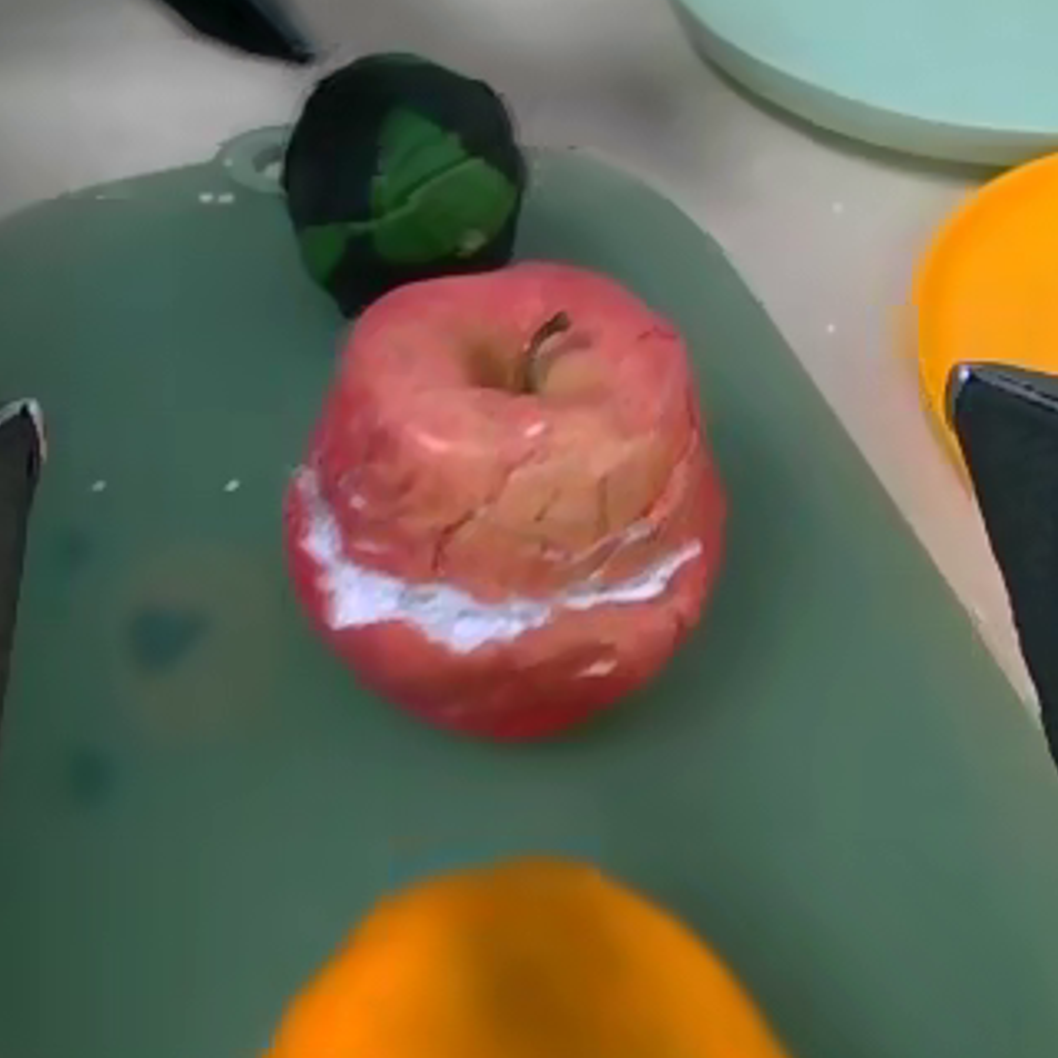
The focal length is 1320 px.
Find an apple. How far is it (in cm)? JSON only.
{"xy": [505, 492], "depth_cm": 20.1}
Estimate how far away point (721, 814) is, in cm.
22.5
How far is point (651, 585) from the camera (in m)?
0.21
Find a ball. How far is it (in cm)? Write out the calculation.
Position in the image: (399, 170)
Endpoints: (287, 210), (513, 133)
Span in the image = √((513 − 287)² + (210 − 133)²) = 239 px
True span ≈ 5.3 cm
Depth = focal length × true span ÷ span in the image = 1320 × 5.3 ÷ 239 = 29.3 cm
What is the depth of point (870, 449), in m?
0.29
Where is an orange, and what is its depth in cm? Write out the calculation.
Position in the image: (519, 1019)
Endpoints: (290, 1006), (757, 1006)
Span in the image = 757 − 290 = 467 px
True span ≈ 5.6 cm
Depth = focal length × true span ÷ span in the image = 1320 × 5.6 ÷ 467 = 15.8 cm
